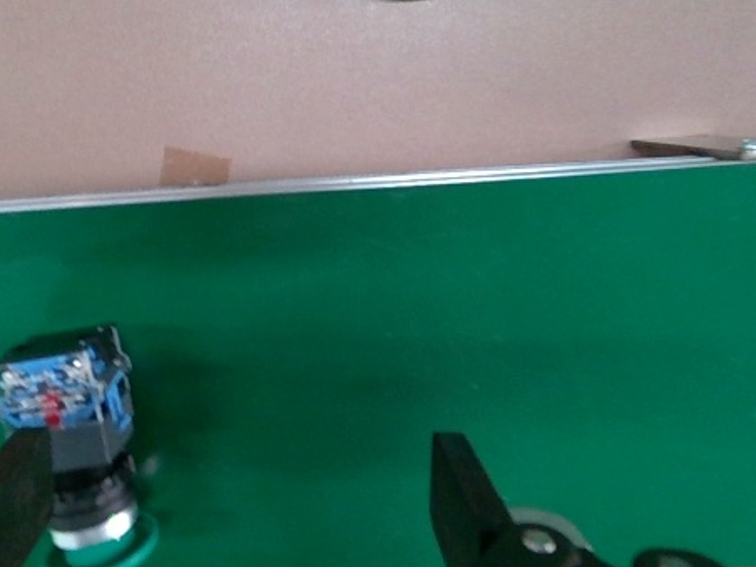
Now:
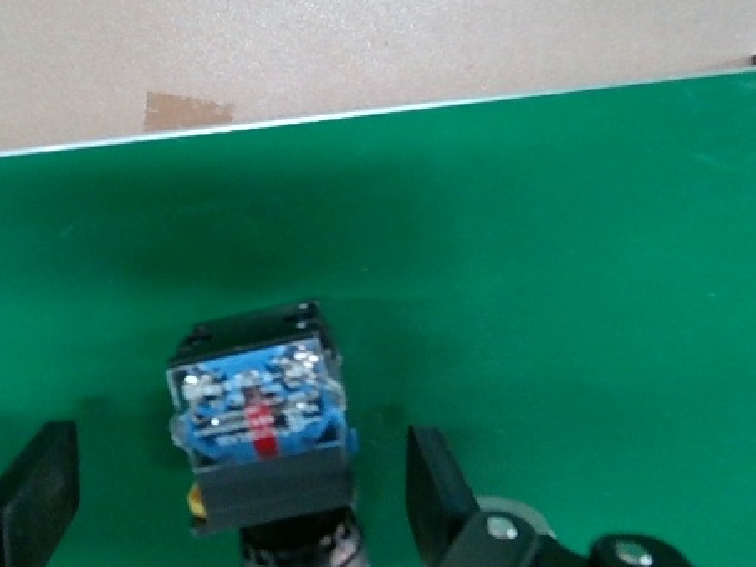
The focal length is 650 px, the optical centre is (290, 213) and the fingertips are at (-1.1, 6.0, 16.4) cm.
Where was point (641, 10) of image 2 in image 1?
[546, 103]
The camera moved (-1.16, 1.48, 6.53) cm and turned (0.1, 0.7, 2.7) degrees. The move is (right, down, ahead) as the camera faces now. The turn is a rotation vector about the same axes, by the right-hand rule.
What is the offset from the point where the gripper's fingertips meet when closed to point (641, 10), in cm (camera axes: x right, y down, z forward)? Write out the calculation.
Same point in image 1: (546, 103)
Lens distortion: small
With the camera's turn undone = (546, 103) rotated by (-0.1, -0.7, -2.7) degrees = (531, 93)
Shift in x = 531 - 641 = -110 px
Pixels from centre = 531 - 290 = 241 px
Depth = (focal length * move right - pixels from centre * move ahead) / shift = (650 * (-1.16) - 241 * 6.53) / (-110) = (-754 - 1573.73) / (-110) = -2327.73 / (-110) = 21.2 cm
Right of the camera ~ 11.6 cm
Down from the camera ~ -6.7 cm
Offset = (right, down, depth) - fingertips = (11.6, -6.7, 21.2) - (-1.1, 6.0, 16.4) = (12.7, -12.7, 4.8) cm
Would closing now pinch that exact spot? no
